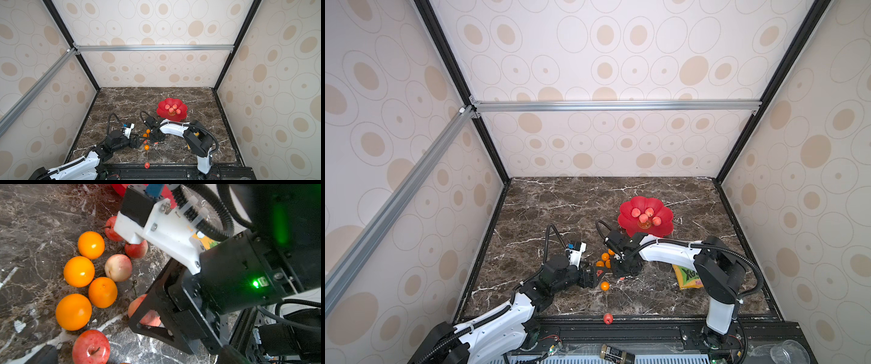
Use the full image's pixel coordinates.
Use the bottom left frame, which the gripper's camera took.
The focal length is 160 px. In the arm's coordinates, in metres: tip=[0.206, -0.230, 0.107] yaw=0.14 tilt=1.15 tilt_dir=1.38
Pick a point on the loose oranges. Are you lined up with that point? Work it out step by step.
Loose oranges: pixel (79, 271)
Spot straight below the gripper: (88, 360)
Gap right in the image ≈ -0.021 m
Gap up in the image ≈ 0.078 m
Image right, in the arm's axes = (cos(yaw), sin(yaw)) = (cos(0.14), sin(0.14)) = (0.990, 0.140)
Image up, in the arm's axes = (-sin(yaw), cos(yaw)) = (-0.140, 0.990)
Move = gap right × image right + gap up × image up = -0.021 × (0.990, 0.140) + 0.078 × (-0.140, 0.990) = (-0.032, 0.074) m
Target = tip + move = (0.206, -0.230) + (-0.032, 0.074) = (0.174, -0.156) m
Distance to move = √((-0.032)² + 0.074²) = 0.081 m
Lined up (within 0.02 m)? 0.081 ≥ 0.02, so no
